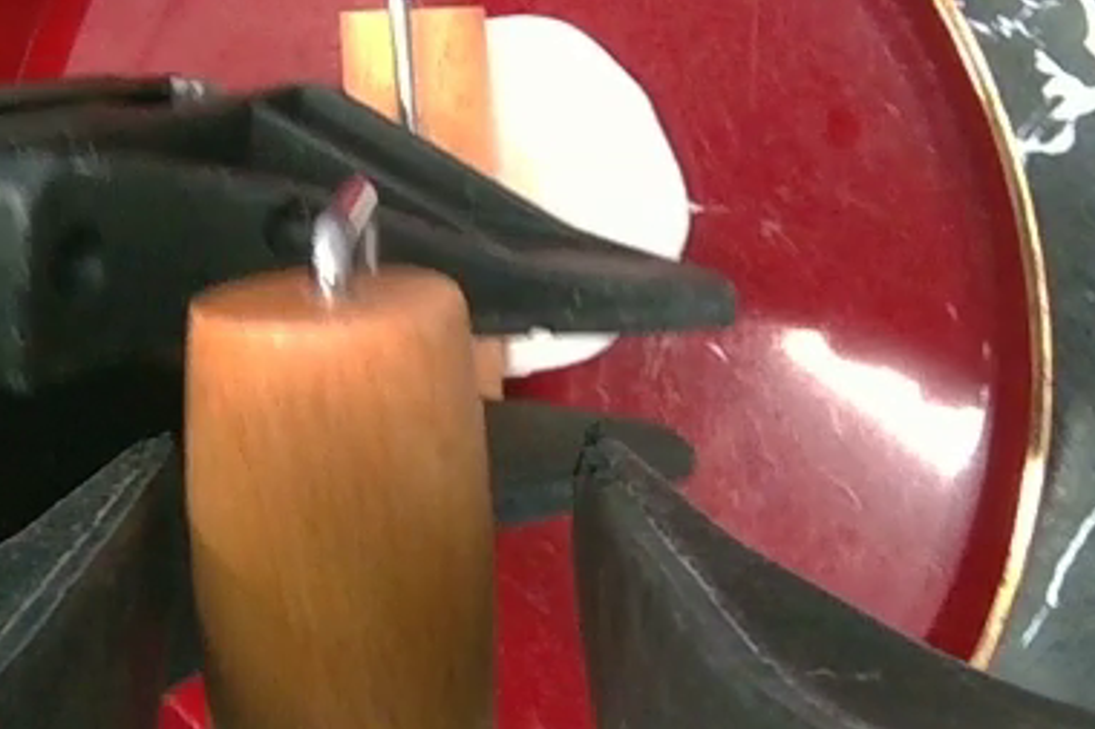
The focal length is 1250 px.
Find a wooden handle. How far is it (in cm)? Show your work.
Pixel: (332, 407)
Opposite edges: (196, 602), (490, 585)
Size in the image = √((490 - 196)² + (602 - 585)²) = 294 px
Physical size ≈ 2.8 cm
Distance = focal length · physical size / size in the image = 1250 · 2.8 / 294 = 11.9 cm
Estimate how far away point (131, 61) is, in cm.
34.4
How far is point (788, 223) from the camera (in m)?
0.257
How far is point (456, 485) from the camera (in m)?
0.118
